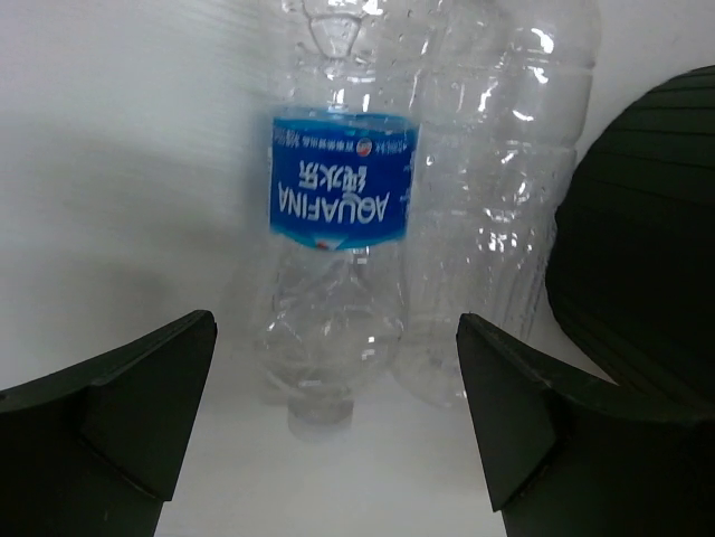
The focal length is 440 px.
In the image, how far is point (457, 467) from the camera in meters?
0.299

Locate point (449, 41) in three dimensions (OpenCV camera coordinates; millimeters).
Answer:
(44, -101, 191)

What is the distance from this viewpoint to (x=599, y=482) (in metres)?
0.064

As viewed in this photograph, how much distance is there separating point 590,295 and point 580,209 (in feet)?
0.146

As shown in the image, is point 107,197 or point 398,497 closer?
point 107,197

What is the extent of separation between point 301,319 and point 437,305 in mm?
76

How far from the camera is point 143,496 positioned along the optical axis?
0.332 ft

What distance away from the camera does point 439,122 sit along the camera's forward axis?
8.02 inches

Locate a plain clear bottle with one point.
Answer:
[492, 224]

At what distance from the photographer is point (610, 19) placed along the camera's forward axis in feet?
0.673

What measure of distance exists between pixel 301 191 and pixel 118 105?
0.285ft

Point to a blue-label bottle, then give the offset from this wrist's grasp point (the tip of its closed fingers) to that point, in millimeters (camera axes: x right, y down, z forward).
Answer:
[341,213], offset (3, -37, -2)

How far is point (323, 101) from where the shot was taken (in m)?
0.188

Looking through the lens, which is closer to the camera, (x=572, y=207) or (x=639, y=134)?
(x=639, y=134)

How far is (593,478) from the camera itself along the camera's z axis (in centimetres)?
6.6

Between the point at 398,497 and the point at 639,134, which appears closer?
the point at 639,134

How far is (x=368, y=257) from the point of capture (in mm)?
222

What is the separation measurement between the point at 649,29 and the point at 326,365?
234mm

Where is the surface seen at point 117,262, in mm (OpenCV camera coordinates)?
(-103, -5, 193)
